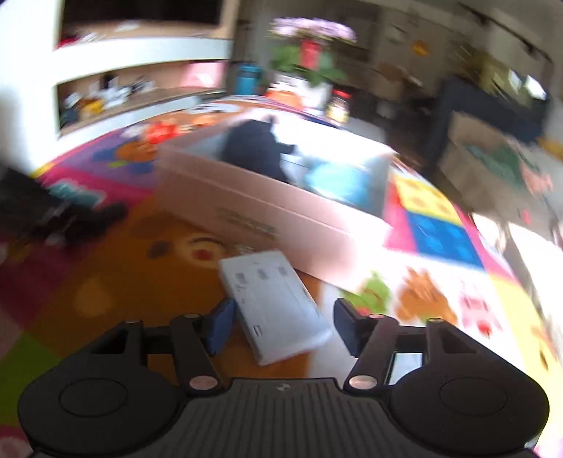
<question>Find the distance between the spot at (x=488, y=148) and the camera. Answer in centimeters.</question>
<answer>roughly 138.7 cm</answer>
<question>At which pixel can you see the table, and how far away, in centimeters?</question>
<answer>(x=443, y=229), 29.6 cm</answer>
<question>Need depth of the pale pink box located at (x=265, y=207) from the camera. Answer in centimeters.</question>
<answer>roughly 20.1 cm</answer>
<question>Calculate the distance from the spot at (x=349, y=366) to the spot at (x=68, y=129). Answer in centimeters.</question>
<answer>roughly 176.8 cm</answer>
